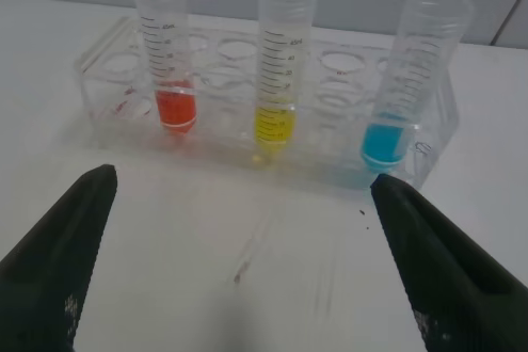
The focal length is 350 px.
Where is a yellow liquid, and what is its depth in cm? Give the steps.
Location: (275, 121)
Endpoints: (254, 128), (291, 133)
Apparent size = sqrt((291 - 254)**2 + (133 - 128)**2) = 37 px
Actual size ~ 2.5 cm
Depth = focal length * actual size / apparent size = 350 * 2.5 / 37 = 23.6 cm
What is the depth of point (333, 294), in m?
0.200
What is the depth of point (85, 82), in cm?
36.6
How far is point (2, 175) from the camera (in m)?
0.284
